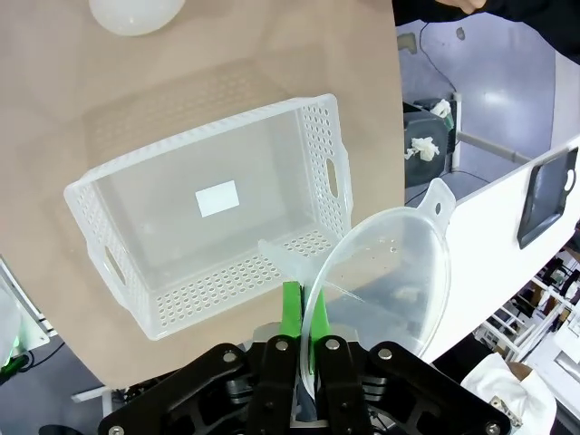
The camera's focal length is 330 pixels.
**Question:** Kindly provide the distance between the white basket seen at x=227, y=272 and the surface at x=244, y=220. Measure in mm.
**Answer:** 74

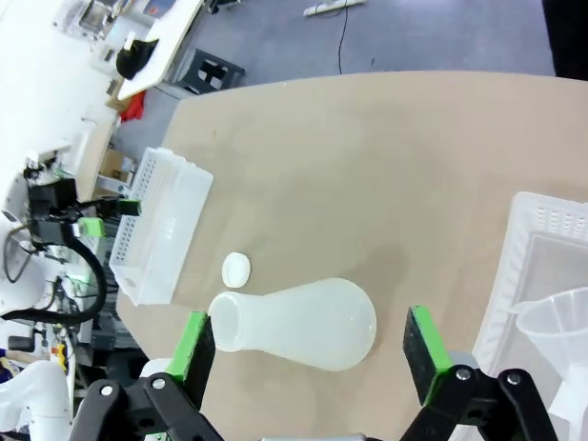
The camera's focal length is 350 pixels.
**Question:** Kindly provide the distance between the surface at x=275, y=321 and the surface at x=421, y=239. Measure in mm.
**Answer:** 177

